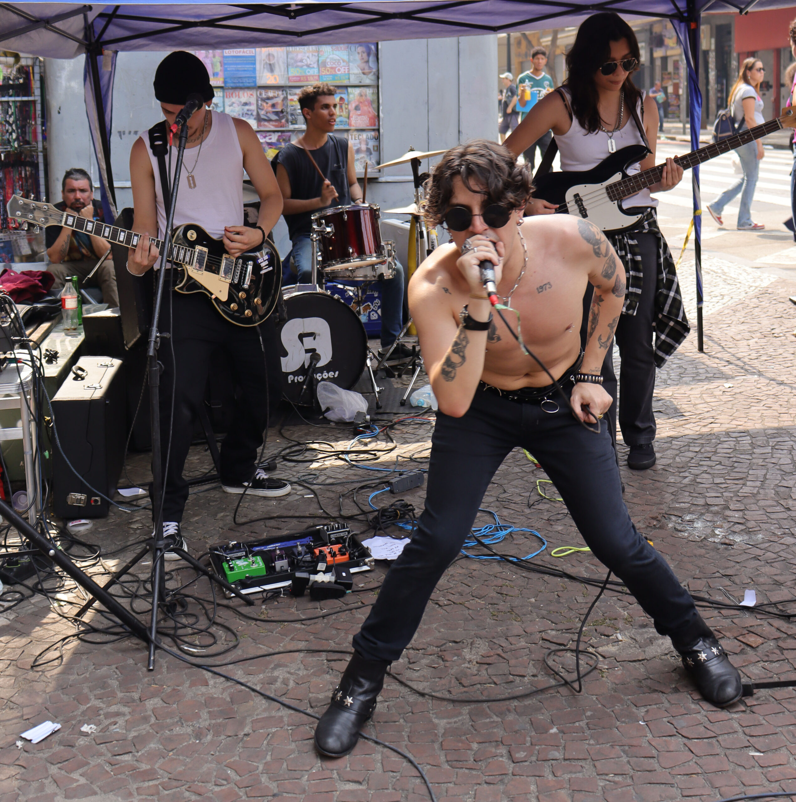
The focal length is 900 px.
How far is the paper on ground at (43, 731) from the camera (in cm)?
292.8
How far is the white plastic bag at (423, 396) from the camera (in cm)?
641.0
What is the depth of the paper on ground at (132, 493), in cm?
502.7
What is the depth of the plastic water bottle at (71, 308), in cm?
587.9
